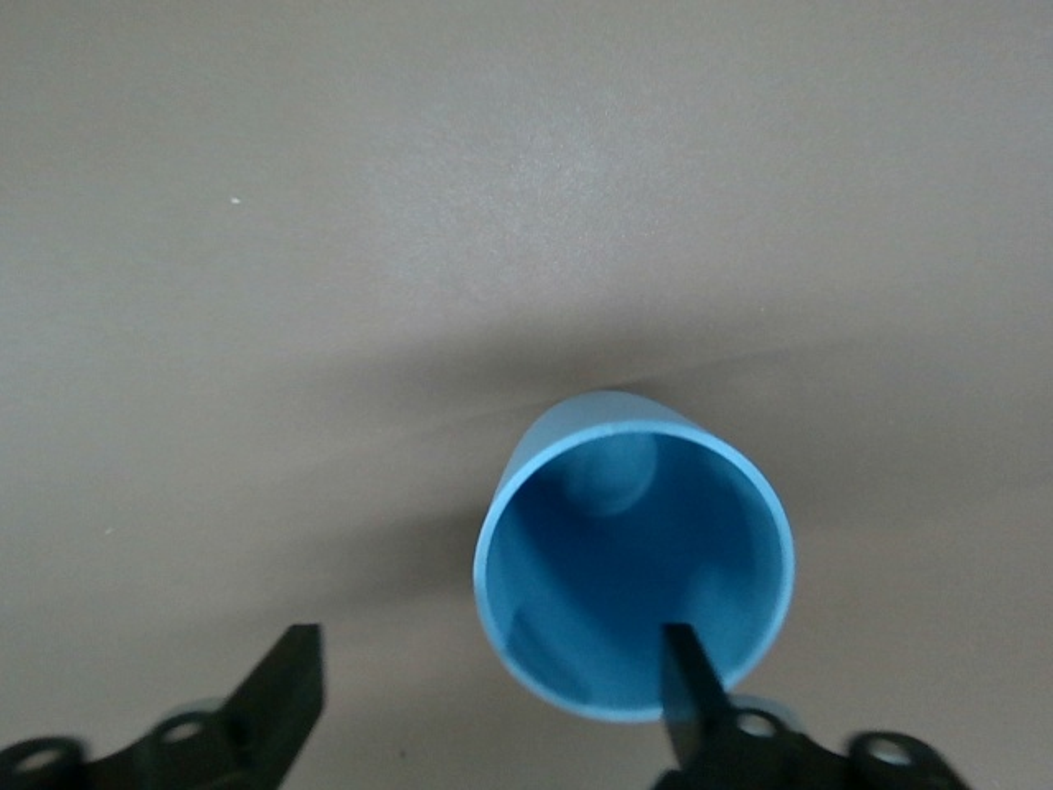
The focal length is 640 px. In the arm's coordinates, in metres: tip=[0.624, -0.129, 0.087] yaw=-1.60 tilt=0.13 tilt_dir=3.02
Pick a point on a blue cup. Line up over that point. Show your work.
Blue cup: at (630, 522)
Where the gripper would land: (493, 628)
Error right in the picture ≈ 0.049 m
Error up in the picture ≈ -0.006 m, after correcting for the viewing angle (in raw pixels, the point is above the landing spot)
Picture right, in the arm's axes = (cos(yaw), sin(yaw)) = (cos(-1.60), sin(-1.60)) = (-0.029, -1.000)
Picture up, in the arm's axes = (-sin(yaw), cos(yaw)) = (1.000, -0.029)
Move = error right * picture right + error up * picture up = 0.049 * (-0.029, -1.000) + (-0.006) * (1.000, -0.029) = (-0.007, -0.049) m
Target = tip + move = (0.624, -0.129) + (-0.007, -0.049) = (0.617, -0.178) m
Length of the move = sqrt((-0.007)^2 + (-0.049)^2) = 0.049 m
Lined up before moving (within 0.02 m)? 0.049 >= 0.02, so no
